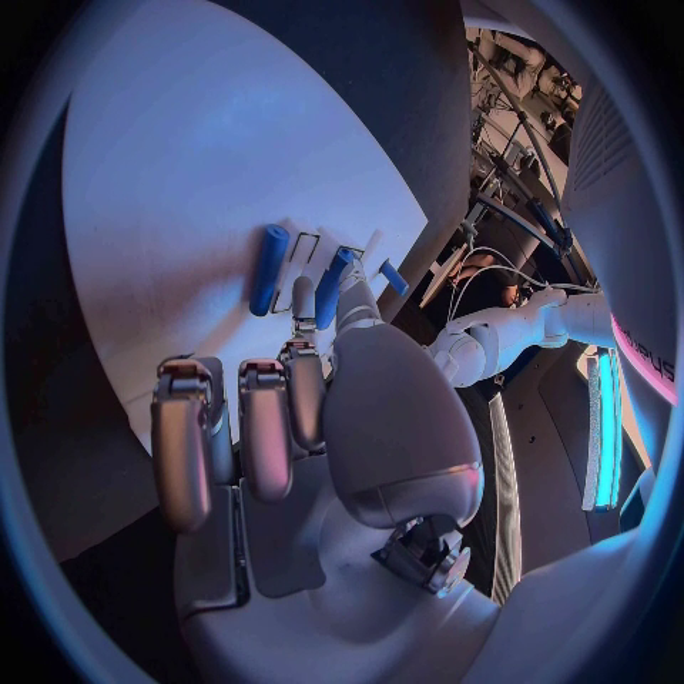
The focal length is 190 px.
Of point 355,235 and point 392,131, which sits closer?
point 392,131

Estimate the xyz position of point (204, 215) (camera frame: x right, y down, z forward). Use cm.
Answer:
(-6.2, -4.7, 6.9)

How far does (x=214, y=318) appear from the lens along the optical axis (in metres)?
0.113

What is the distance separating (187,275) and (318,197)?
8.9cm

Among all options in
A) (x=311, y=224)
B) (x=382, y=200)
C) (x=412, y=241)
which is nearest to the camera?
(x=311, y=224)

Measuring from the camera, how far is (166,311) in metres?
0.080

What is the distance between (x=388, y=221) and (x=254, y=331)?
169mm

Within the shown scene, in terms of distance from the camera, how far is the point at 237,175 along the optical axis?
6.9 cm

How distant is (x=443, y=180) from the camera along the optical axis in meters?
0.229

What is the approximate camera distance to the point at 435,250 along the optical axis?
0.501 meters

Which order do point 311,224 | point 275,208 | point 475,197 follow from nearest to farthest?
1. point 275,208
2. point 311,224
3. point 475,197

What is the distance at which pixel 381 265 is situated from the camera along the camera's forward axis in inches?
9.81

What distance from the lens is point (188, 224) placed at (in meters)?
0.066

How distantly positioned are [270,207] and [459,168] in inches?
13.39

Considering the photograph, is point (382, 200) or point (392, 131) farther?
point (382, 200)

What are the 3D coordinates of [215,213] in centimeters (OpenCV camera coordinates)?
(-5.8, -4.9, 7.3)

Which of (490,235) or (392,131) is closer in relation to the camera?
(392,131)

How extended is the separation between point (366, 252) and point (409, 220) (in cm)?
9.3

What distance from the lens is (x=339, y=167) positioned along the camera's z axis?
0.350 ft

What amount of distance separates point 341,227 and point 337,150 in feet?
0.183

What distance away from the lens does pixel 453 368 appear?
1.013 ft

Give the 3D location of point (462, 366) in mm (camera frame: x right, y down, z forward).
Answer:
(234, 39, 311)

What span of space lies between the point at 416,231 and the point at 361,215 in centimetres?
17.6
